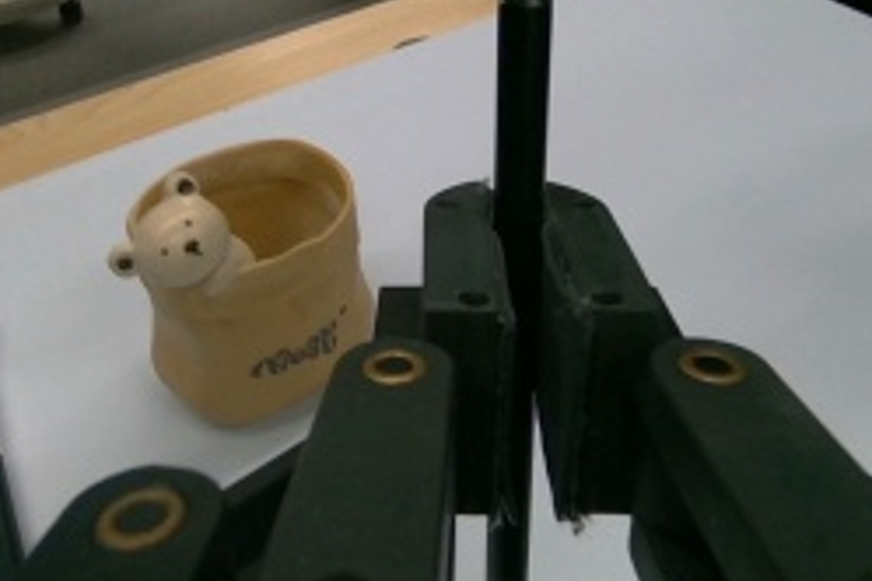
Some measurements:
Operator: Which side edge of the frame is the cup closest to: left or right?
Robot: left
Operator: Which way should the camera pan to push the cup further from the centre of the view, left or right?
Robot: right
